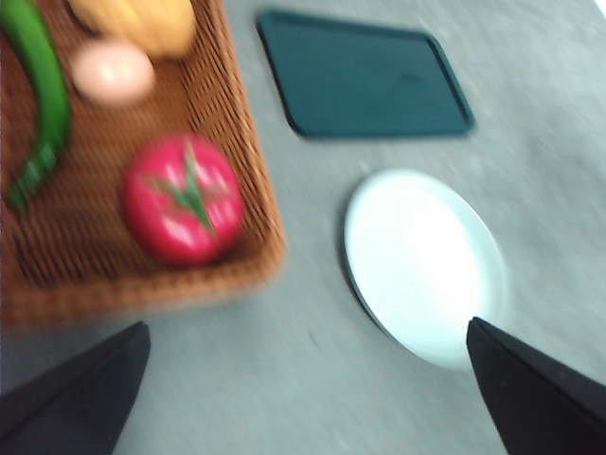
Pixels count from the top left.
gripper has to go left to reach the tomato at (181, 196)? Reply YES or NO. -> YES.
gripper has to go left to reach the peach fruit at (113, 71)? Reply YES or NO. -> YES.
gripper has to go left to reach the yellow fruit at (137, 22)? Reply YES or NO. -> YES.
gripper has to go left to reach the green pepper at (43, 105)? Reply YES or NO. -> YES.
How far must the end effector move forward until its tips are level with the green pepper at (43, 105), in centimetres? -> 20.5 centimetres.
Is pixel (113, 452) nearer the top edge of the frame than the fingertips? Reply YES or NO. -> NO.
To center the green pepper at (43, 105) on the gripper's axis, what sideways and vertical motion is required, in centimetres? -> 18.6 centimetres to the left; 4.6 centimetres up.
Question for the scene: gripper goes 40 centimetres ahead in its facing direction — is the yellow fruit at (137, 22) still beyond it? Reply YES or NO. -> NO.
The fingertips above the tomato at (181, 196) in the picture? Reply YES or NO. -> NO.
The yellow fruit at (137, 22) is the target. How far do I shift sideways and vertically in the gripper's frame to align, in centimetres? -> 13.4 centimetres to the left; 10.3 centimetres up.
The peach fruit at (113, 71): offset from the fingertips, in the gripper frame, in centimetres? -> 14.8 centimetres to the left; 6.7 centimetres up; 23.7 centimetres forward.
